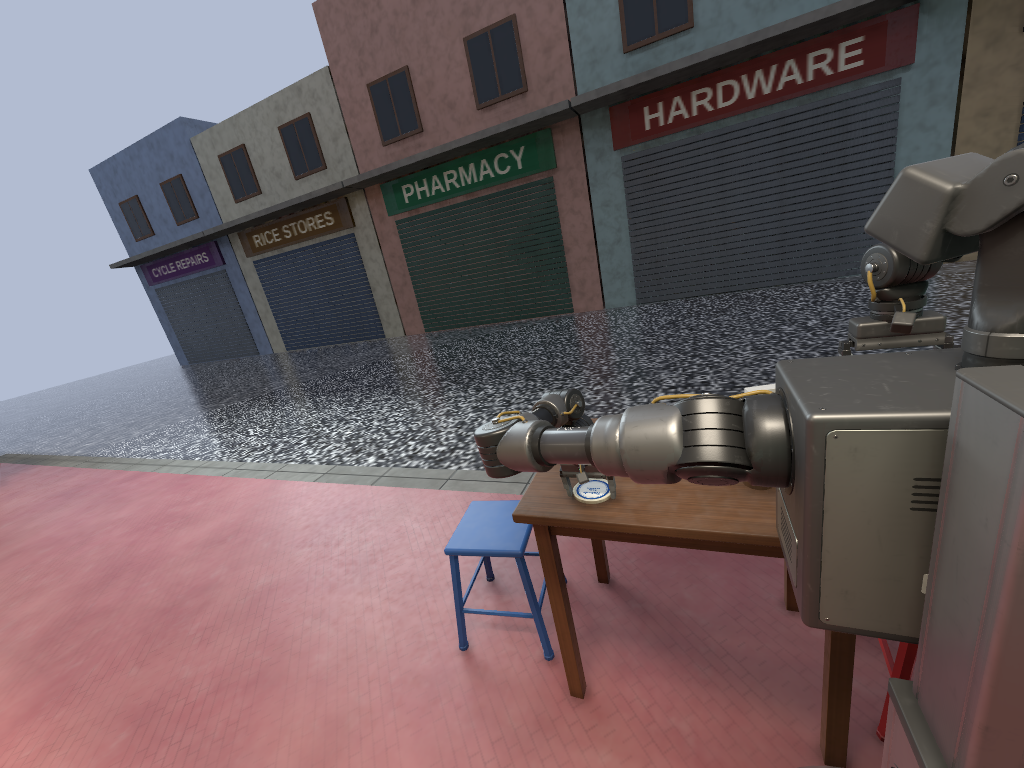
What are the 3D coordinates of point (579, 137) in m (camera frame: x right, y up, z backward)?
(1.153, 4.212, -6.979)

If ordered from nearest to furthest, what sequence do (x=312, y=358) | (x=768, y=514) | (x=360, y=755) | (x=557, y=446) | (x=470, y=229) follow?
(x=557, y=446)
(x=768, y=514)
(x=360, y=755)
(x=470, y=229)
(x=312, y=358)

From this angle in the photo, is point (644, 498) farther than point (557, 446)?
Yes

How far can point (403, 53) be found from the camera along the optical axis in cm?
755.6

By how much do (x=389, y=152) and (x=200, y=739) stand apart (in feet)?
30.332

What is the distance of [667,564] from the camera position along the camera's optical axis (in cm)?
176.9

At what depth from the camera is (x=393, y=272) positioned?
9.351 meters

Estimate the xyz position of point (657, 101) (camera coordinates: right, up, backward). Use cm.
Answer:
(225.7, 438.2, -633.6)

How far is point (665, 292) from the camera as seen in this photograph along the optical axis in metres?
7.321

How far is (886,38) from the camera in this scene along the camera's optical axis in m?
5.222

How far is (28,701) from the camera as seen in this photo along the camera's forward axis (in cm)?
176.4

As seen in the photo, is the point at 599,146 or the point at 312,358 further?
the point at 312,358

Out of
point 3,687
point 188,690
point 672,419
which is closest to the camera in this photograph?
point 672,419

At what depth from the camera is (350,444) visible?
12.652 feet

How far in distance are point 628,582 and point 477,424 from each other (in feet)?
7.155

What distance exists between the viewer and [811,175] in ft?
19.708

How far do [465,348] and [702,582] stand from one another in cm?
575.6

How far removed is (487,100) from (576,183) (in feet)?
7.100

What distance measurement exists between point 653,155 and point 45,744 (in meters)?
8.275

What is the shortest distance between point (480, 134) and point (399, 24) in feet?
8.962

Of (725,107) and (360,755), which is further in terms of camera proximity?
(725,107)

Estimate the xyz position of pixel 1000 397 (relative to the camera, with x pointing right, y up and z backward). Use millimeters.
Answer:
(319, -9, -266)

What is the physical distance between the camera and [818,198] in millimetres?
6074
